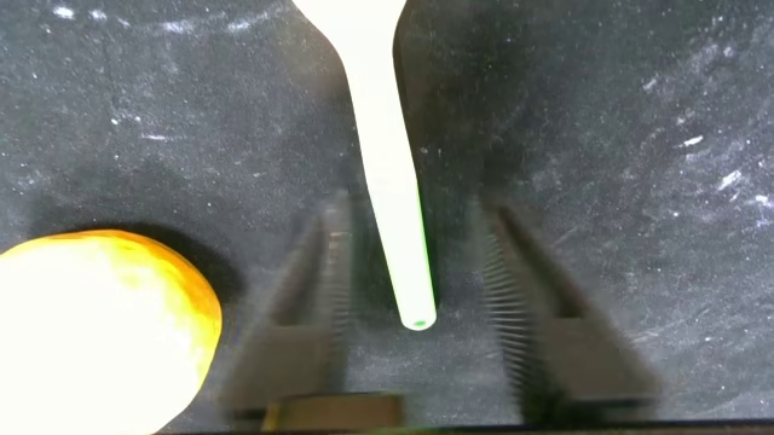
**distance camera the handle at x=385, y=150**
111 millimeters

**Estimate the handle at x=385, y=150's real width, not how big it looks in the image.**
14 millimeters

